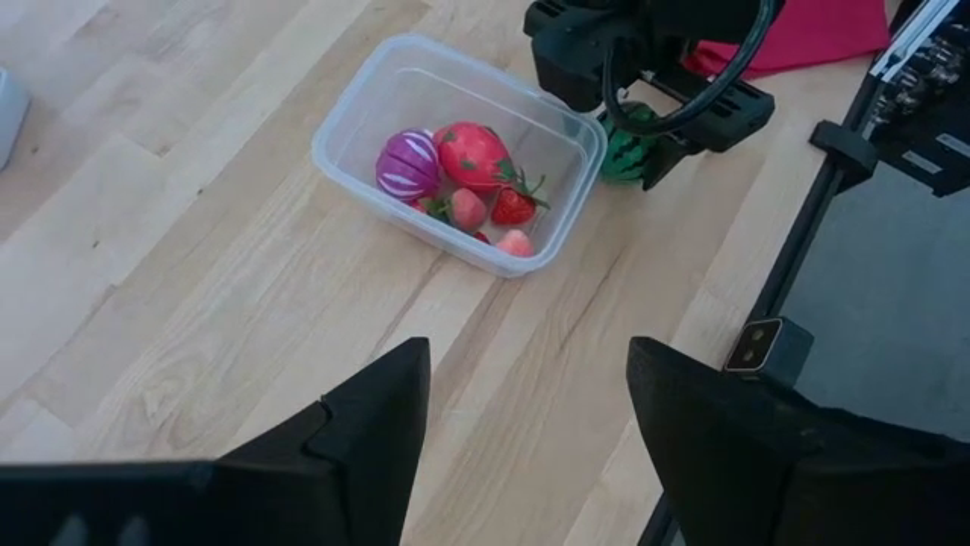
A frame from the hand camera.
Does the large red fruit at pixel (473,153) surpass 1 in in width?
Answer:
Yes.
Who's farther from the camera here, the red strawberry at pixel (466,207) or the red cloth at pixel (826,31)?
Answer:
The red cloth.
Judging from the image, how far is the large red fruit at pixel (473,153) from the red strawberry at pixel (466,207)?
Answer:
1.5 in.
